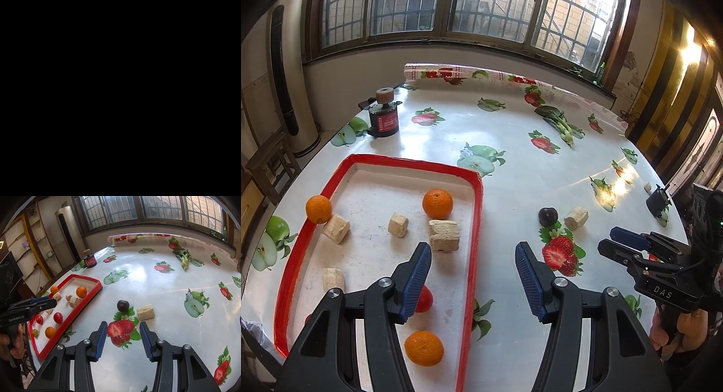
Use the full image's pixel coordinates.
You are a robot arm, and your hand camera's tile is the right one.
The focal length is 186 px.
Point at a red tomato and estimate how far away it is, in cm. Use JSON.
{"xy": [426, 299], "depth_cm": 14.6}
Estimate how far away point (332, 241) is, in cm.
17.6
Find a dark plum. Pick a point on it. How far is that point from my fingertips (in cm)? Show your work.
Where the fingertips would meet: at (472, 246), depth ≈ 13.1 cm
Dark plum: at (547, 216), depth ≈ 23.3 cm
Forward = object depth - fingertip depth = 23.3 - 13.1 = 10.2 cm
Right of the fingertips ≈ 10.1 cm
Down from the fingertips ≈ -1.1 cm
Straight-line distance = √(forward² + right² + down²) = √(10.2² + 10.1² + (-1.1)²) = 14.4 cm
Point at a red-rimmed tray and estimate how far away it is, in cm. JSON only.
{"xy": [477, 228], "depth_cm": 19.7}
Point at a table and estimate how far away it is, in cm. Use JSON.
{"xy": [511, 168], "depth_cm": 31.1}
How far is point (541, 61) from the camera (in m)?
0.943
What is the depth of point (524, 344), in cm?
14.6
